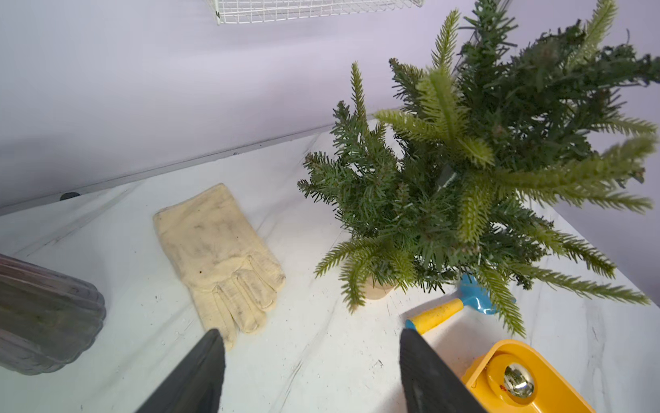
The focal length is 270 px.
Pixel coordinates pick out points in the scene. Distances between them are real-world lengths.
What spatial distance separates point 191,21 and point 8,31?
0.204m

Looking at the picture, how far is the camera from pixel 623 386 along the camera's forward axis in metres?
0.462

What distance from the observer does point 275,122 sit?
1.964ft

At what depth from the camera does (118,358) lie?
1.139 feet

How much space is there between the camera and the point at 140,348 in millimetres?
357

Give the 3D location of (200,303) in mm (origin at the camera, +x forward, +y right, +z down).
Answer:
(394, -191, 132)

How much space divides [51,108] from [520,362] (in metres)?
0.747

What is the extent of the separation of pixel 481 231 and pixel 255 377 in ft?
1.113

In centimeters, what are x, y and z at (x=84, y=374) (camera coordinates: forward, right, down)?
(33.2, -30.8, 19.6)

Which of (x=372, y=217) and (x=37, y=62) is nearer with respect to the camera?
(x=372, y=217)

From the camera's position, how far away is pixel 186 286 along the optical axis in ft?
1.339

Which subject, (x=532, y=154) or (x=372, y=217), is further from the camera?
(x=372, y=217)

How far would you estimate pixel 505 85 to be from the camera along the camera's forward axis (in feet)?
0.594

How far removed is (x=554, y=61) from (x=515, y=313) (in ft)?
0.592

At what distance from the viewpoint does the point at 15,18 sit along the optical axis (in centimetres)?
27.9

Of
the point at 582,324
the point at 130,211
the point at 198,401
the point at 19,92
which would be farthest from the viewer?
the point at 582,324

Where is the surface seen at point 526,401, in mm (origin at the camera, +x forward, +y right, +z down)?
(387, 260, 242)

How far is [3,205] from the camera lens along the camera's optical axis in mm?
426

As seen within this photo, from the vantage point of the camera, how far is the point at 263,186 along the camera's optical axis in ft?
1.743

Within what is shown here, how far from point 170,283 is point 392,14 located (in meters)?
0.618

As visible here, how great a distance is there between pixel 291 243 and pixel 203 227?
0.503ft

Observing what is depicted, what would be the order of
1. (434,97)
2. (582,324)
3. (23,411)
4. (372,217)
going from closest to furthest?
(434,97), (372,217), (23,411), (582,324)
